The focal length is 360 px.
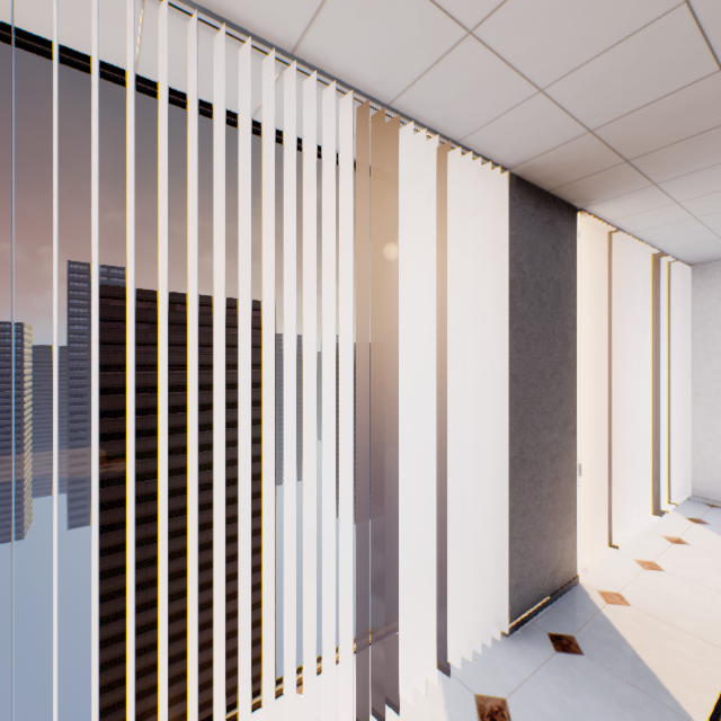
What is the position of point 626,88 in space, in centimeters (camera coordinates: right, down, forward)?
(120, -122, 162)

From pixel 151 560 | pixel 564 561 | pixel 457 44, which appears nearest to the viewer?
pixel 457 44

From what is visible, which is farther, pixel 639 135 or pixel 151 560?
pixel 151 560

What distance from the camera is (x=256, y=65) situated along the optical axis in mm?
1494

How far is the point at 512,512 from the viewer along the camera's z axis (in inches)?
93.3

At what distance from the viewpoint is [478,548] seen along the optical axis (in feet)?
8.20

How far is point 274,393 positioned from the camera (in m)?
61.0

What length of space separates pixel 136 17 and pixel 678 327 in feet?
19.9

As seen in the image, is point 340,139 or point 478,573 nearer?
point 340,139

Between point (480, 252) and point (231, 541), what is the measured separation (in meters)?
65.3

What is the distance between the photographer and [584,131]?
6.30 feet

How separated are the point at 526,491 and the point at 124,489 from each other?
59.2m

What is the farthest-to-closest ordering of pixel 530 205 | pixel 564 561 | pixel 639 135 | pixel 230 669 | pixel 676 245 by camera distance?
pixel 230 669 > pixel 676 245 > pixel 564 561 > pixel 530 205 > pixel 639 135

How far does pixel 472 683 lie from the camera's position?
199 centimetres

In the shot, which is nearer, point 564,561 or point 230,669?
point 564,561

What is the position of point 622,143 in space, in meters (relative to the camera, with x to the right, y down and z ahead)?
(1.47, -1.22, 2.03)

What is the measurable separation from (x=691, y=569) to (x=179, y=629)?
68632mm

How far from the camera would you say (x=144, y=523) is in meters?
50.1

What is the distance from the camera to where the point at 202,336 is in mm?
54406

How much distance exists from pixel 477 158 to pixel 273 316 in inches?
2404

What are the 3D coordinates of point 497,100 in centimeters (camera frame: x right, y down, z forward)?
(64, -122, 169)

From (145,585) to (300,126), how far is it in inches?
2569

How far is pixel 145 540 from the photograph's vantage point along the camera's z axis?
50.2 metres
